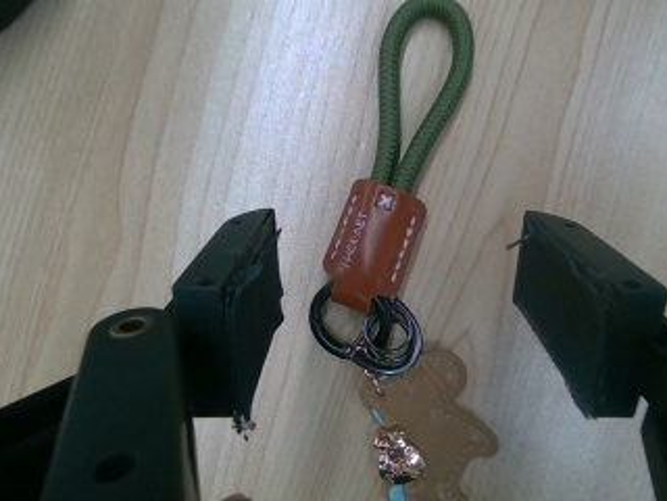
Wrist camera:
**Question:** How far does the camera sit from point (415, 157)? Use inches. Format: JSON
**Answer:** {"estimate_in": 5.7}

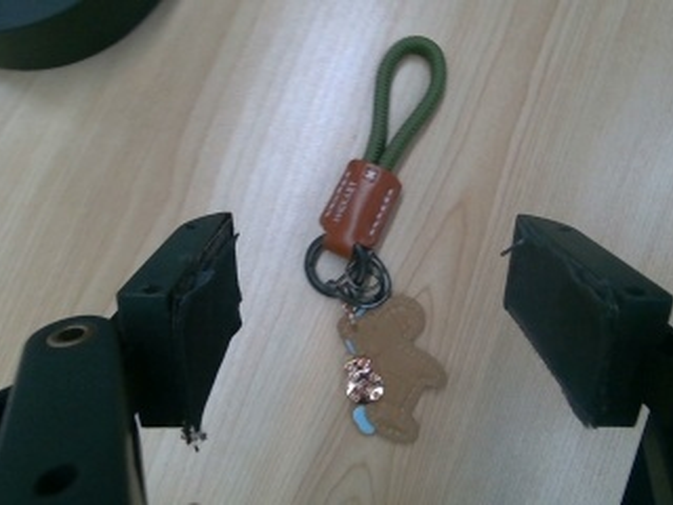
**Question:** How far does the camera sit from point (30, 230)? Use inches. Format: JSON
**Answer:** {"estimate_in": 8.3}

